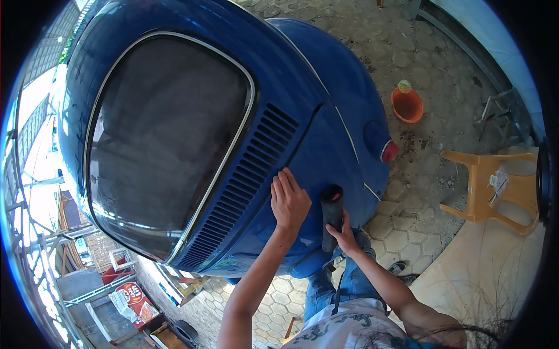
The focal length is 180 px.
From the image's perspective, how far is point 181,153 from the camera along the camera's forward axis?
384 millimetres

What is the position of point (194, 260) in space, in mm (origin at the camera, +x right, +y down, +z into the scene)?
(-267, 254, 491)

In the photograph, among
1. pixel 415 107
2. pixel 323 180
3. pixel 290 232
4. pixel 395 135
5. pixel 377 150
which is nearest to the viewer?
pixel 290 232

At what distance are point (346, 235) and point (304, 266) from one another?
0.289 m

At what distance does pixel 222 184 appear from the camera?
372mm

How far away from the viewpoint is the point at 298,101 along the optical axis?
1.313 ft

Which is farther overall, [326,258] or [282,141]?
[326,258]

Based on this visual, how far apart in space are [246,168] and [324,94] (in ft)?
1.055

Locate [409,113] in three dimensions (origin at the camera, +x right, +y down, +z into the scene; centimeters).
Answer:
(85.2, -44.3, 86.4)

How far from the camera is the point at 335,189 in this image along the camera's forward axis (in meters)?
0.511

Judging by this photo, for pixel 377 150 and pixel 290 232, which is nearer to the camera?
pixel 290 232

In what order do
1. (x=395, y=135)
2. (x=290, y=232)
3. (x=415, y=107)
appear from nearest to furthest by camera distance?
(x=290, y=232) < (x=415, y=107) < (x=395, y=135)

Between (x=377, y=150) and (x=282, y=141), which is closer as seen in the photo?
(x=282, y=141)

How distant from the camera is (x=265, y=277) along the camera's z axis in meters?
0.338

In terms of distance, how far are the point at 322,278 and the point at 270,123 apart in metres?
0.823

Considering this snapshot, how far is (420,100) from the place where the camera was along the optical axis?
81.2 cm

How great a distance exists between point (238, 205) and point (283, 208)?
10.7cm

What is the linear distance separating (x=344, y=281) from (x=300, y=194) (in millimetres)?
507

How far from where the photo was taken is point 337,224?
1.664ft

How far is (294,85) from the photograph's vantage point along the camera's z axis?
1.286 feet

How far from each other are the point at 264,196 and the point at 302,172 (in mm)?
115

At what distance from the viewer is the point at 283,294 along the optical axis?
1.516 m

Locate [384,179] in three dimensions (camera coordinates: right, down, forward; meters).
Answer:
(0.578, -0.011, 0.849)
